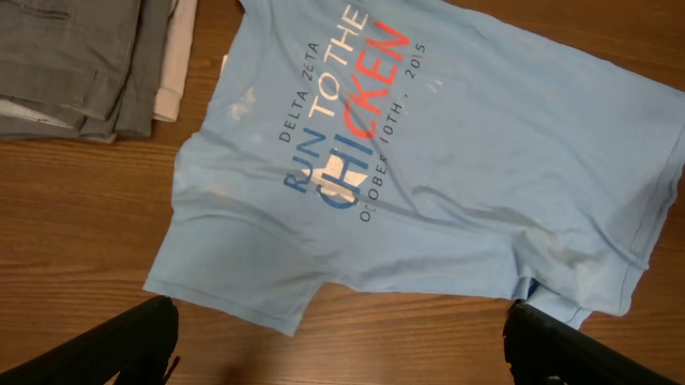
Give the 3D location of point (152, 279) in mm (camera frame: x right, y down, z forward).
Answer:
(-240, 108, 431)

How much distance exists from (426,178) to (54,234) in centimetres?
48.0

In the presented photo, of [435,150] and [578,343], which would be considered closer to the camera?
[578,343]

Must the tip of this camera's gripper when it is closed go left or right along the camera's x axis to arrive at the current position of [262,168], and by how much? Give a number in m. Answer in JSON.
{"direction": "left", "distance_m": 0.105}

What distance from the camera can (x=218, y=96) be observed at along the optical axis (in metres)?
0.456

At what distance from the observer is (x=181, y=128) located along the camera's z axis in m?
0.452

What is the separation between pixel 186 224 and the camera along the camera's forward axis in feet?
1.447

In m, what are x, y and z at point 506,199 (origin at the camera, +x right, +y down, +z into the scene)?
(0.228, 0.008, 0.488)

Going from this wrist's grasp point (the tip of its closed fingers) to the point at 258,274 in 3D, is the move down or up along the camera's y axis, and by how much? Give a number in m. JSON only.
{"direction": "down", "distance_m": 0.070}

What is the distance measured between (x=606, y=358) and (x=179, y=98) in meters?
0.492

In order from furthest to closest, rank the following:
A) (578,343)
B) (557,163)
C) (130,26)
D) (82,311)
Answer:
(557,163) > (82,311) > (130,26) > (578,343)

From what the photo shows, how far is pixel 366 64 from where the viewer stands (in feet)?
1.580

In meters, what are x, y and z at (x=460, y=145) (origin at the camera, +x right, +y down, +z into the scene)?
(0.164, -0.067, 0.490)

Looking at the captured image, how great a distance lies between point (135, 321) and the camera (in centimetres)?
7.7

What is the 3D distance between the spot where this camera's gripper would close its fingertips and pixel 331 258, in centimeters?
36.6

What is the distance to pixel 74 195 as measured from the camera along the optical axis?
0.431 meters

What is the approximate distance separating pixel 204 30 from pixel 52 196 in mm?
286

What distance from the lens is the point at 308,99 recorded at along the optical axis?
1.541ft

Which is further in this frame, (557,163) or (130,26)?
(557,163)

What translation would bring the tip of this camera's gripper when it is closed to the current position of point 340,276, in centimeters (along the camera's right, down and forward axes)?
(-0.4, 7.5, 36.1)

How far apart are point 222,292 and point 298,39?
35.1 centimetres

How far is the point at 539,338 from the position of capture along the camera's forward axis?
8.0 cm

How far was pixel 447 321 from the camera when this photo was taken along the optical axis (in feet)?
1.539

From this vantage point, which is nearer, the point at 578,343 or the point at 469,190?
the point at 578,343

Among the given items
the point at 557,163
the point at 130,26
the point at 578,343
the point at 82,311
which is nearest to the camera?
the point at 578,343

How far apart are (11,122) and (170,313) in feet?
1.521

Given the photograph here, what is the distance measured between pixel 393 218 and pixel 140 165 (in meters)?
0.336
